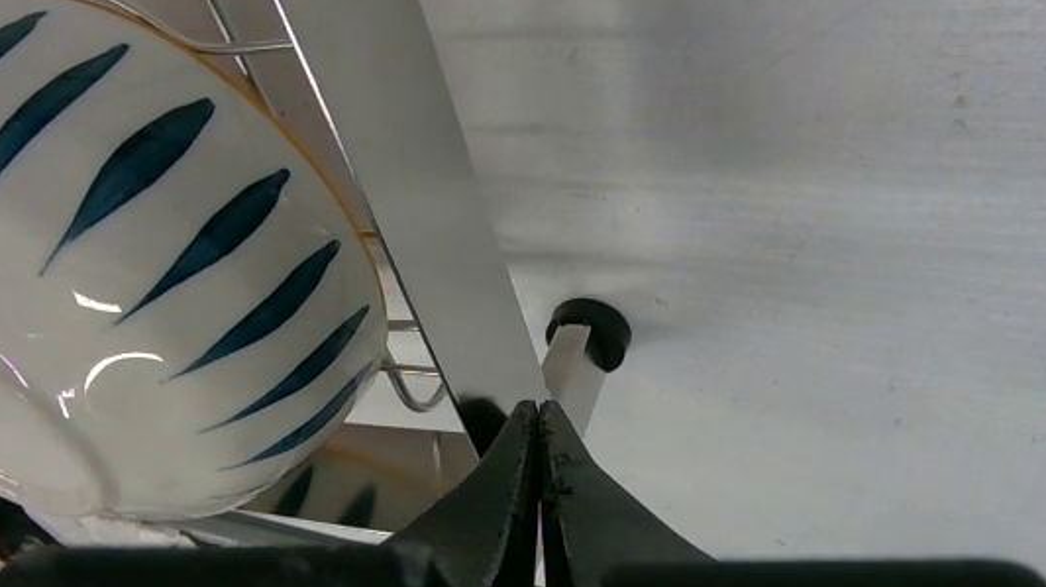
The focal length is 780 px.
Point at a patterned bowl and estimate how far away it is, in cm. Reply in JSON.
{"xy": [144, 313], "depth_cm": 12.0}
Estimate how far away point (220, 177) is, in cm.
12.6
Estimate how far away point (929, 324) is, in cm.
18.4
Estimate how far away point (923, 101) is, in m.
0.150
